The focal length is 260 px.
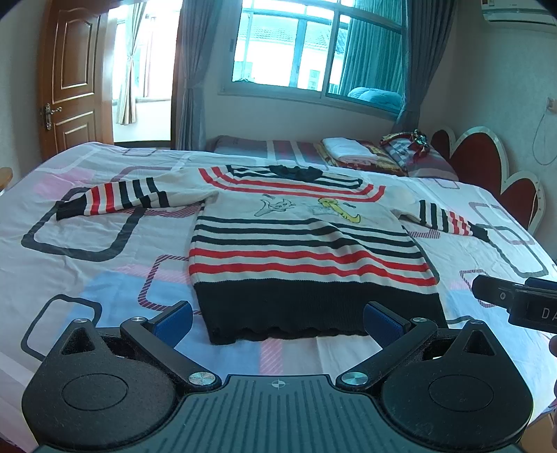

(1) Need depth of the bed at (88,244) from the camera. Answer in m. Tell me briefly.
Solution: 0.371 meters.
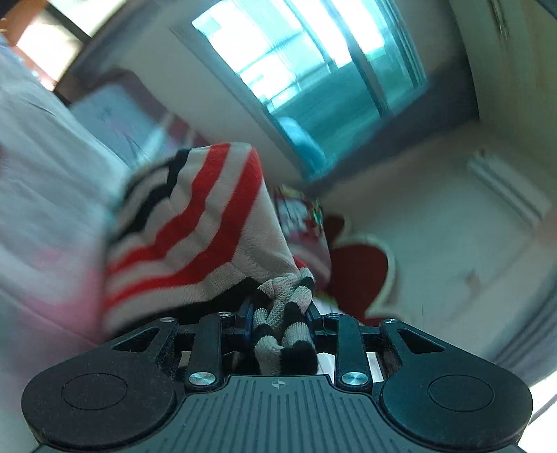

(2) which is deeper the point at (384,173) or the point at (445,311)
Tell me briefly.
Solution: Farther: the point at (384,173)
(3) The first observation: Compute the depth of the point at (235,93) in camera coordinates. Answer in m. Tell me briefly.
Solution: Approximately 1.892 meters.
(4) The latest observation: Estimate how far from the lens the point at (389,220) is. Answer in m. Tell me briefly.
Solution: 2.047 meters, roughly.
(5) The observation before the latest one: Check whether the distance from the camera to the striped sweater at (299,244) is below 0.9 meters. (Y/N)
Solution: Y.
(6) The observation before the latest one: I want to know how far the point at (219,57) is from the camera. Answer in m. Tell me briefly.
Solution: 1.697 meters.
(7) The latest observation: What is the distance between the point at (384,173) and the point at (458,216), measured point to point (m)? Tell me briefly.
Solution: Best guess: 0.800 meters.
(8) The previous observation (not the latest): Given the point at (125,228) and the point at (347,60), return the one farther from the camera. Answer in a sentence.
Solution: The point at (347,60) is deeper.
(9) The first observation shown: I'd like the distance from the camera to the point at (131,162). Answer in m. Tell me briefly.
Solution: 0.654 meters from the camera.
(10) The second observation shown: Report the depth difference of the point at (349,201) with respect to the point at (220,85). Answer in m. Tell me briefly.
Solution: 0.845 meters.
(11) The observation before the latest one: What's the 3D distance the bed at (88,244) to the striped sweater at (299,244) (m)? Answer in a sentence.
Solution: I'd say 0.384 meters.
